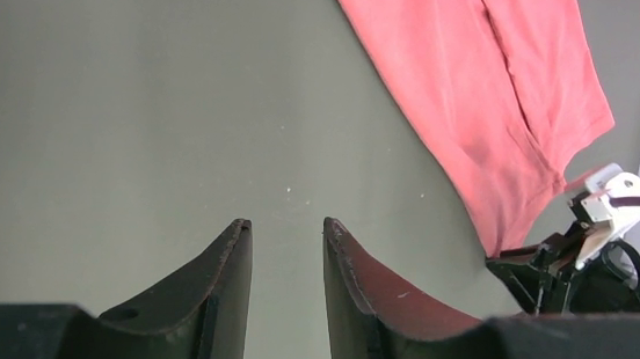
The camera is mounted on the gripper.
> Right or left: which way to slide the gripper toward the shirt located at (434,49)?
right
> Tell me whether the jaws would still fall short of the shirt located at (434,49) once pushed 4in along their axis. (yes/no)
yes
